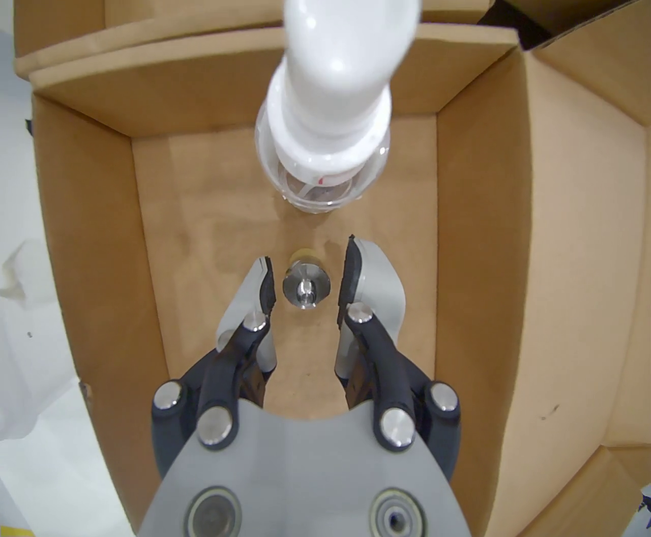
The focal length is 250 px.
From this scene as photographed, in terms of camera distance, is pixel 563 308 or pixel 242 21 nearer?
pixel 242 21

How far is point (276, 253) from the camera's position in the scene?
168 millimetres

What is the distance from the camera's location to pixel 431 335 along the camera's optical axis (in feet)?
0.589

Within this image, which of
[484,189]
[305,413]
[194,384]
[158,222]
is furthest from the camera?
[305,413]

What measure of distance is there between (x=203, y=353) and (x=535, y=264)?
21.0 centimetres

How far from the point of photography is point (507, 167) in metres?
0.109

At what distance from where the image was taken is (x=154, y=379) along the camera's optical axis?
16.5 centimetres

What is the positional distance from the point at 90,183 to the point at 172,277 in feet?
0.238

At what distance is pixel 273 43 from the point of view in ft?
0.294

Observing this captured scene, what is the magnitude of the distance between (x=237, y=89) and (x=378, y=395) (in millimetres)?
141

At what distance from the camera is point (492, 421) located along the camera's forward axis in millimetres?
130

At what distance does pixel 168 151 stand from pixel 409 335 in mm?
211

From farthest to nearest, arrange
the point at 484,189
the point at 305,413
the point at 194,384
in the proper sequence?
the point at 305,413
the point at 484,189
the point at 194,384

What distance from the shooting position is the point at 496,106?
0.354 ft

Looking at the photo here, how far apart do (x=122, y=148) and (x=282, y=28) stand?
126 mm

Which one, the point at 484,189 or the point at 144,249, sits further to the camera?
the point at 144,249

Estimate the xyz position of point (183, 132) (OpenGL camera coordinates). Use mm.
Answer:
(-86, 82, -153)

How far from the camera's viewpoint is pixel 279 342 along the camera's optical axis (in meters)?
0.178

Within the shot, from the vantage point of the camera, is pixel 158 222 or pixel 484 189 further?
pixel 158 222

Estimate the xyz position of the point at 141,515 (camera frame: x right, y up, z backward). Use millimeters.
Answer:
(-110, -162, -136)

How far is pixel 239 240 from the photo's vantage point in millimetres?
166

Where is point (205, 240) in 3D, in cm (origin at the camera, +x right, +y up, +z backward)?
(-7.6, 1.3, -16.5)

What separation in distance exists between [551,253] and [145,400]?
0.251m
